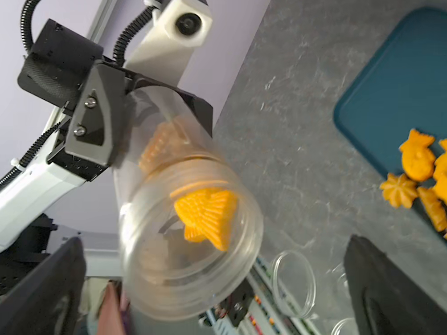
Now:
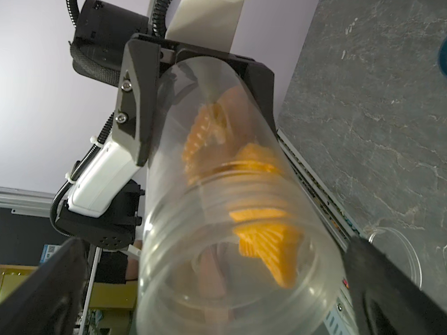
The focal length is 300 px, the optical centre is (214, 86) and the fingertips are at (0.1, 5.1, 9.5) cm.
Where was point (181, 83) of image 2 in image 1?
[142, 105]
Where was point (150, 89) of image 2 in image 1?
[118, 105]
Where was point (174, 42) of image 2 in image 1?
[132, 72]
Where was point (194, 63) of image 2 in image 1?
[151, 91]
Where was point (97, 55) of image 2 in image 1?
[50, 73]
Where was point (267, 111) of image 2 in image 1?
[210, 132]
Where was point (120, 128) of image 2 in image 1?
[79, 140]
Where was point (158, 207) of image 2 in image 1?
[134, 189]
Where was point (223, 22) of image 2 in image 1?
[177, 62]
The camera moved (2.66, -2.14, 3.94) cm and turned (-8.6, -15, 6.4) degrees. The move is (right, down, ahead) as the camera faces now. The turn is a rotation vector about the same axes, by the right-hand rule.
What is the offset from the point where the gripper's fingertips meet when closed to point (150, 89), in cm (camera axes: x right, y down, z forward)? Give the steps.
Match in image 1: (118, 105)
Lens distortion: small
With the camera's turn undone = (118, 105) rotated by (8.6, 15, -6.4) degrees = (200, 66)
Shift in x = 200 - 150 = 50 px
Pixels from centre = 200 - 214 = -14 px
Depth = (focal length * move right - pixels from centre * move ahead) / shift = (300 * 2.66 - (-14) * 3.94) / 50 = (798 - (-55.16)) / 50 = 853.16 / 50 = 17.1 cm
Right of the camera = (x - centre x) * depth / focal length = (150 - 214) * 17.1 / 300 = -3.6 cm
Down from the camera = (y - centre y) * depth / focal length = (89 - 86) * 17.1 / 300 = 0.2 cm
Offset = (right, down, depth) - fingertips = (-3.6, 0.2, 17.1) - (0.1, 5.1, 9.5) = (-3.7, -4.9, 7.6) cm
Would closing now pinch that exact spot? no
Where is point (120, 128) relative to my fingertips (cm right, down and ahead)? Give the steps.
Match in image 1: (79, 140)
Lens distortion: small
With the camera's turn undone = (79, 140) rotated by (8.6, 15, -6.4) degrees = (170, 101)
Shift in x = 170 - 120 = 50 px
Pixels from centre = 170 - 214 = -44 px
Depth = (focal length * move right - pixels from centre * move ahead) / shift = (300 * 2.66 - (-44) * 3.94) / 50 = (798 - (-173.36)) / 50 = 971.36 / 50 = 19.4 cm
Right of the camera ≈ -6.1 cm
Down from the camera ≈ 2.5 cm
Offset = (right, down, depth) - fingertips = (-6.1, 2.5, 19.4) - (0.1, 5.1, 9.5) = (-6.2, -2.6, 9.9) cm
Would closing now pinch that exact spot? no
